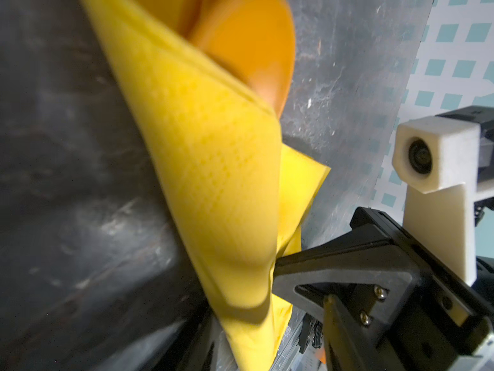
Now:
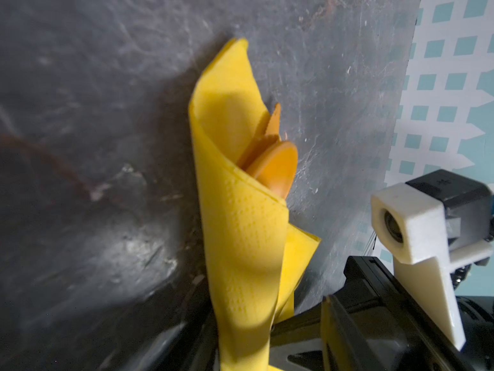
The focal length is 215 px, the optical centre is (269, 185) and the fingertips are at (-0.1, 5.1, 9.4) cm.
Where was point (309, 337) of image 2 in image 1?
[320, 268]
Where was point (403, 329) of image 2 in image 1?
[416, 264]
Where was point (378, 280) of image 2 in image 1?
[388, 226]
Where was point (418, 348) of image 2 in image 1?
[429, 284]
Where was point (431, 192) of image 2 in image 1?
[465, 118]
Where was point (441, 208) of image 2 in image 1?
[478, 130]
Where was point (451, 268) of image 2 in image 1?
[476, 199]
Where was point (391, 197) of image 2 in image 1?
[422, 124]
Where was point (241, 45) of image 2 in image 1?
out of view
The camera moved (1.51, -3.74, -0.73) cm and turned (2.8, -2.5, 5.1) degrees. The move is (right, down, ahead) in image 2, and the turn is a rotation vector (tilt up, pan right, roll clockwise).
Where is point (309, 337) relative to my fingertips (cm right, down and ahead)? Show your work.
Same point in image 1: (320, 268)
Lens distortion: small
Without the rotation = (320, 268) rotated by (-2.8, 2.5, -5.1) degrees = (339, 276)
Shift in y = 276 - 337 = -61 px
Pixels from centre = 276 - 185 = 91 px
Depth = (focal length × move down - pixels from centre × move ahead) / shift = (215 × (-3.74) - 91 × (-0.73)) / (-61) = (-804.1 - (-66.43)) / (-61) = -737.67 / (-61) = 12.1 cm
Right of the camera ≈ 2.3 cm
Down from the camera ≈ 8.0 cm
From the fingertips = (right, down, depth) - fingertips = (2.3, 8.0, 12.1) - (-0.1, 5.1, 9.4) = (2.4, 2.9, 2.7) cm
Between the fingers? no
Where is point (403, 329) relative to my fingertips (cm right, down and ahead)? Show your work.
Same point in image 1: (416, 264)
Lens distortion: small
Without the rotation = (416, 264) rotated by (-2.8, 2.5, -5.1) degrees = (440, 264)
Shift in y = 264 - 329 = -65 px
Pixels from centre = 264 - 185 = 79 px
Depth = (focal length × move down - pixels from centre × move ahead) / shift = (215 × (-3.74) - 79 × (-0.73)) / (-65) = (-804.1 - (-57.67)) / (-65) = -746.43 / (-65) = 11.5 cm
Right of the camera ≈ 7.2 cm
Down from the camera ≈ 7.2 cm
From the fingertips = (right, down, depth) - fingertips = (7.2, 7.2, 11.5) - (-0.1, 5.1, 9.4) = (7.3, 2.1, 2.1) cm
Between the fingers? no
